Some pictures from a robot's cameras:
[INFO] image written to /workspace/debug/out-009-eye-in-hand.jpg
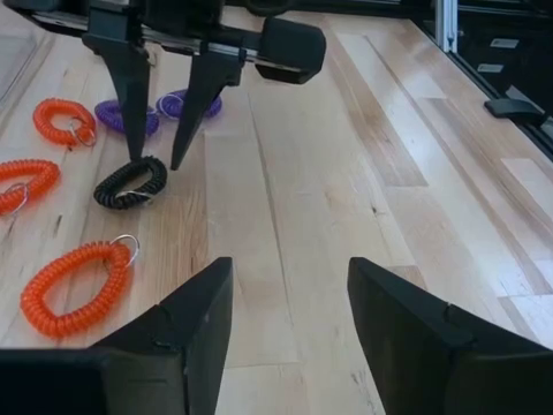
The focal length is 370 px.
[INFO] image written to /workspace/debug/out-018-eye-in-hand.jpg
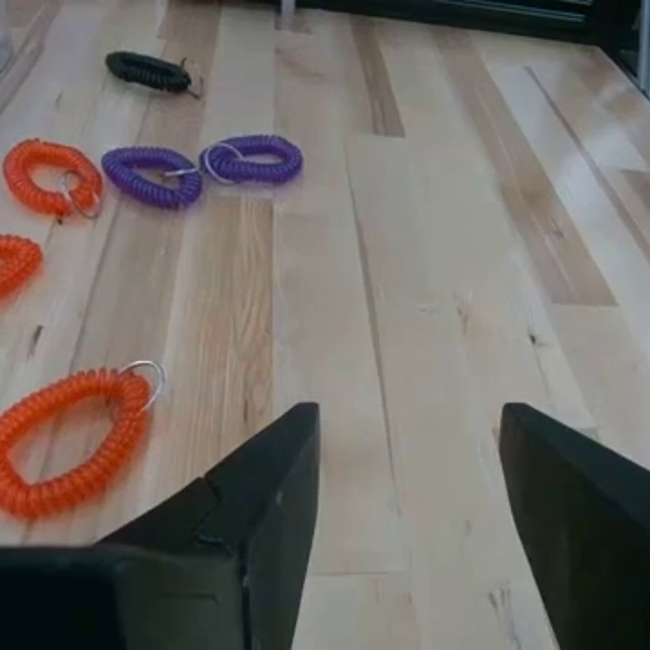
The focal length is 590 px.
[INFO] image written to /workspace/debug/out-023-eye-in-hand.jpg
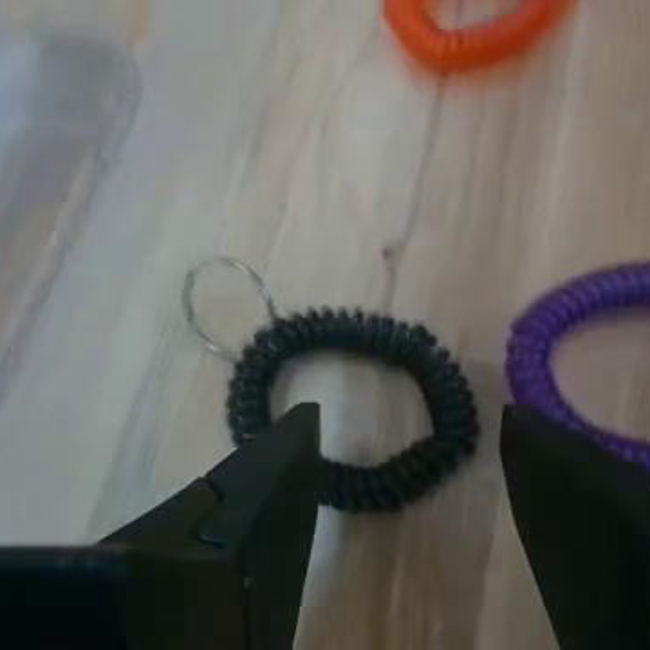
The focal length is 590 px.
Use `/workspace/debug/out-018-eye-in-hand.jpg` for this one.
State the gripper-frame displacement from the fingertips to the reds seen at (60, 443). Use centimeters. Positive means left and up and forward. 11.9, -5.4, 8.6
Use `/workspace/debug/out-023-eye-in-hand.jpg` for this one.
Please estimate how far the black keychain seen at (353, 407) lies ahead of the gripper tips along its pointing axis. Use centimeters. 2.8
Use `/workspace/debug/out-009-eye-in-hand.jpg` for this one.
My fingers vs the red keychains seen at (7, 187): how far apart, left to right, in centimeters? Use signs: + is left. 18.4
